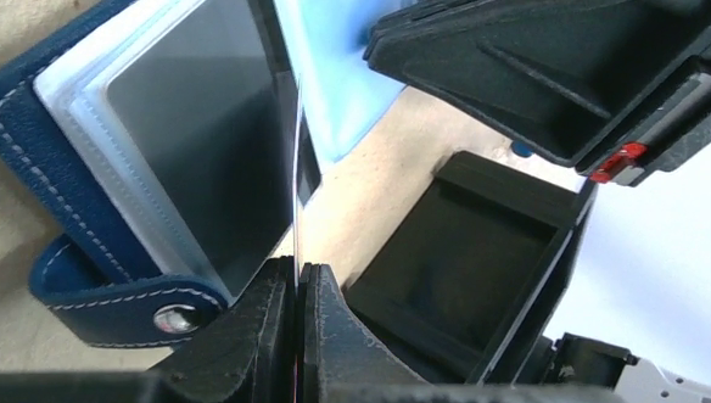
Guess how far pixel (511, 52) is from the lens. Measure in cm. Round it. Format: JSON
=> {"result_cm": 17}
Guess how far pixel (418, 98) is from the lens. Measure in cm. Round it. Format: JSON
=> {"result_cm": 25}
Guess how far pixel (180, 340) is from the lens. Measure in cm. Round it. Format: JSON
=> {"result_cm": 12}
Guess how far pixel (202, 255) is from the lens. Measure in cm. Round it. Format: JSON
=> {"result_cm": 14}
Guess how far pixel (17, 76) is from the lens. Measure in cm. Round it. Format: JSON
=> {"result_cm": 9}
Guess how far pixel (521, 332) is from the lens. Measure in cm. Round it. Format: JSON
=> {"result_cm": 35}
